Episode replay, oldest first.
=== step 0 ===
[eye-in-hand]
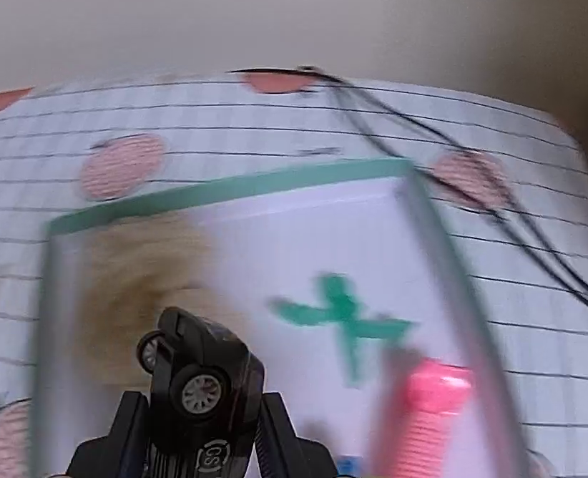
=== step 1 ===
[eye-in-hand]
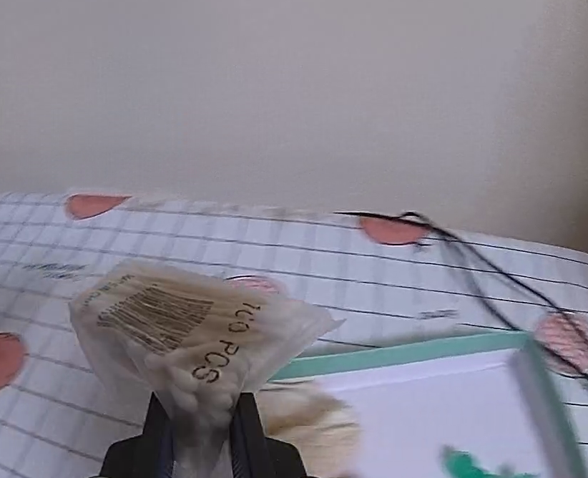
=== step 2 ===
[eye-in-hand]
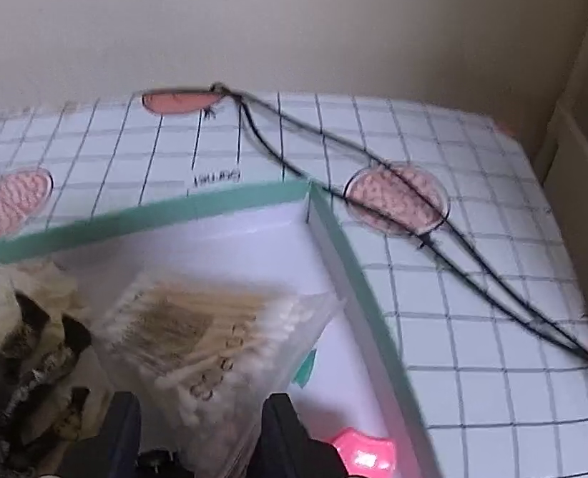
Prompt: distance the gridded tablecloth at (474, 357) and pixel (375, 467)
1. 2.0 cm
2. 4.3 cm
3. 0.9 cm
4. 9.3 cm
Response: 4

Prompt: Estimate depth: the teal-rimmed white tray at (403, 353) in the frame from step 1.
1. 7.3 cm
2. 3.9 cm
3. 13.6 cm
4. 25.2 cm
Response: 4

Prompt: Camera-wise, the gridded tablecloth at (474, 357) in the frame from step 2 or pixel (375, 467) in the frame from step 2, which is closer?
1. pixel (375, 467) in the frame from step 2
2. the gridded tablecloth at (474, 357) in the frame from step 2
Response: 1

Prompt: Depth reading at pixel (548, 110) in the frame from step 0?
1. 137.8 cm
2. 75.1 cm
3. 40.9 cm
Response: 3

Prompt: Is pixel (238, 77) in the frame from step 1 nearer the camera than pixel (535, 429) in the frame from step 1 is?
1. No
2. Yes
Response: 1

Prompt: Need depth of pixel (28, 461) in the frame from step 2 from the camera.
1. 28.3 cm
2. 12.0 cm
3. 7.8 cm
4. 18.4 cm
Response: 2

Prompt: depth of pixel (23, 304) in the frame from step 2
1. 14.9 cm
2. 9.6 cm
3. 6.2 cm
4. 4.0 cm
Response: 1

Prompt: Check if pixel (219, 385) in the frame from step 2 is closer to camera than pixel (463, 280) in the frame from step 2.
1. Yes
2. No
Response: 1

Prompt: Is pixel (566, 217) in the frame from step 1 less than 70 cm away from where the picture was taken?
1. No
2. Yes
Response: 2

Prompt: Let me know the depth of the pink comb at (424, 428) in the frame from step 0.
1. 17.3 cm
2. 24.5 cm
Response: 1

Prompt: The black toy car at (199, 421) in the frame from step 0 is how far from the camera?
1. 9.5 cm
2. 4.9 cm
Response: 1

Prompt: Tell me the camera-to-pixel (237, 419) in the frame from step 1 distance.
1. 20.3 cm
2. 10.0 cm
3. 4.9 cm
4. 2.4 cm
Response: 2

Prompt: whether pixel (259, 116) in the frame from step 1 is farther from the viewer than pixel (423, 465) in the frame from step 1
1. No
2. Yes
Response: 2

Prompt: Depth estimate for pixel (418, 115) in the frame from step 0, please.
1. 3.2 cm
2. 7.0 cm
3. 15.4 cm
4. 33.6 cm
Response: 4

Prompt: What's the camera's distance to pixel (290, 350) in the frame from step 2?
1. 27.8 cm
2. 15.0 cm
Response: 2

